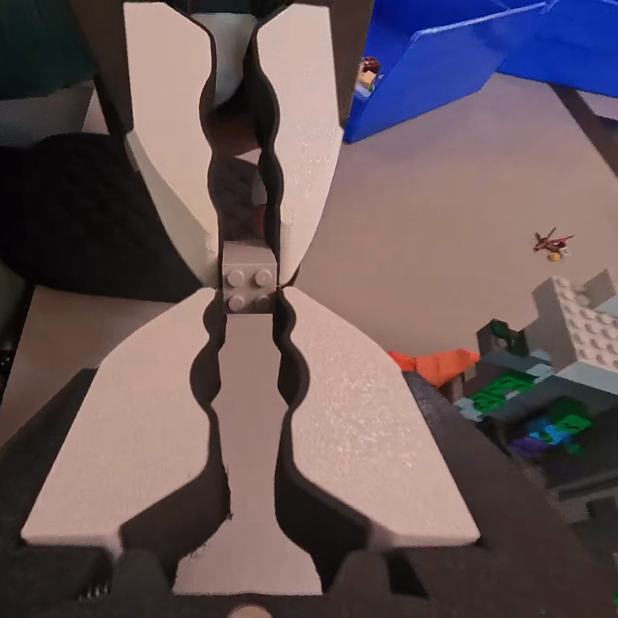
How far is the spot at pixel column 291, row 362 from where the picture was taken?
About 3.9 inches from the camera.
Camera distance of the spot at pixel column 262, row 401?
9.4 inches.
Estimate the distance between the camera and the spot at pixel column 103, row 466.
I'd say 2.7 inches.
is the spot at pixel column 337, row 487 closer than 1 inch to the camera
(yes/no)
No.
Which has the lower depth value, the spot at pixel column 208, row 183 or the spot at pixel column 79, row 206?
The spot at pixel column 208, row 183.
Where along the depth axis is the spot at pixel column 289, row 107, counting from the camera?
5.7 inches from the camera.
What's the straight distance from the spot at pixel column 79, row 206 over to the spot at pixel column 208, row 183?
Just about 6.0 inches.
